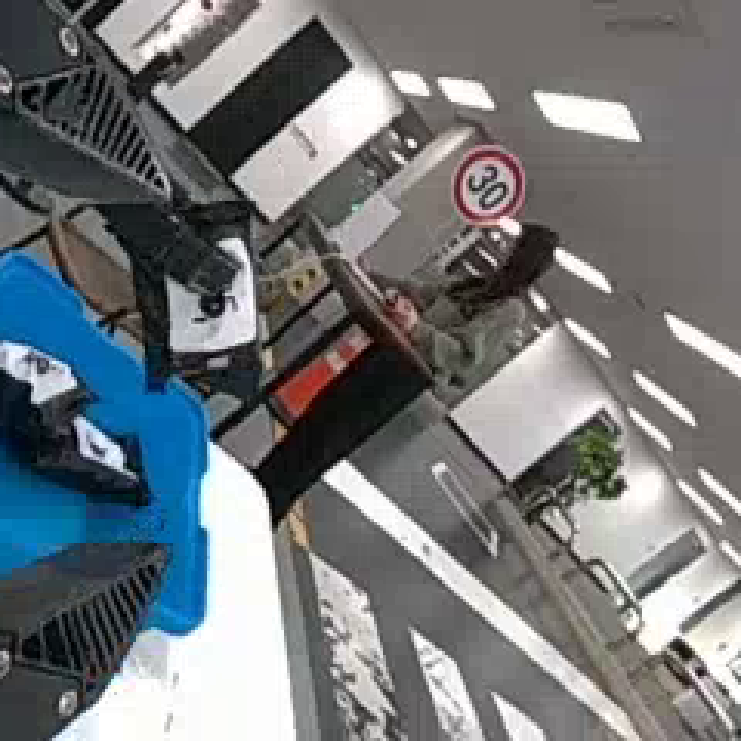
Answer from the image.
the round red-rimmed road sign depth value (feet): 13.2
the round red-rimmed road sign real width (feet): 1.3
